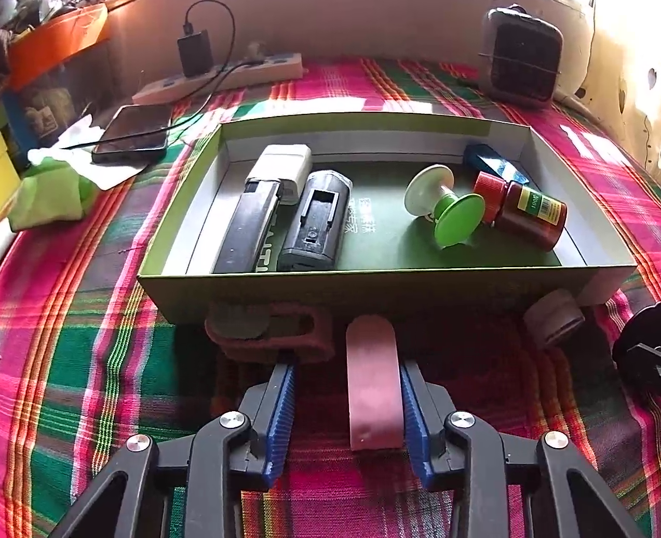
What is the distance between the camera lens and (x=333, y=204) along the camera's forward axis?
0.513 feet

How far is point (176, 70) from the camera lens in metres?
0.456

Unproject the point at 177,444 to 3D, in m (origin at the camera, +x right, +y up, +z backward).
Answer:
(-0.042, -0.047, -0.071)

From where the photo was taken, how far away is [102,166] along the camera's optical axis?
0.705 ft

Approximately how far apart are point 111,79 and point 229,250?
0.594 metres

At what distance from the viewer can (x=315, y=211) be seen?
15.5cm

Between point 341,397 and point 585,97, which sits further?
point 585,97

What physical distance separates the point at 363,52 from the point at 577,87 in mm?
432

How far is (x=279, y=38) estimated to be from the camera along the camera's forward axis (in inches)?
17.16

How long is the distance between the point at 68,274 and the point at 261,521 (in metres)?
0.198

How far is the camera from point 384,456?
0.334 ft

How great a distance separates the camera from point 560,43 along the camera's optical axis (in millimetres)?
254

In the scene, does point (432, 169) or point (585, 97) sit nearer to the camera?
point (432, 169)

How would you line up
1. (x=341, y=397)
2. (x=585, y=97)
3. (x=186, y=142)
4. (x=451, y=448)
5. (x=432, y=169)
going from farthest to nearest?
1. (x=585, y=97)
2. (x=186, y=142)
3. (x=432, y=169)
4. (x=341, y=397)
5. (x=451, y=448)

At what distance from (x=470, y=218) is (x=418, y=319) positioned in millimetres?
61

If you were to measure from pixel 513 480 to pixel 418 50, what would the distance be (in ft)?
1.962

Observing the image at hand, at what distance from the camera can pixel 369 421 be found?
92 millimetres

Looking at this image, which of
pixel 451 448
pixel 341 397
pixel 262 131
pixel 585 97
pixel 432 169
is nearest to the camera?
pixel 451 448

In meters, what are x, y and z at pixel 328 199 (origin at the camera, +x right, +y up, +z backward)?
(-0.001, 0.035, -0.161)

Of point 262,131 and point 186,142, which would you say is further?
point 186,142

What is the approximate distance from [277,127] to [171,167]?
0.104 m

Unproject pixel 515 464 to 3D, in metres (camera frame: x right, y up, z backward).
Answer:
(0.046, -0.049, -0.060)

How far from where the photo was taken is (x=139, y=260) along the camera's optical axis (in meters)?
0.171
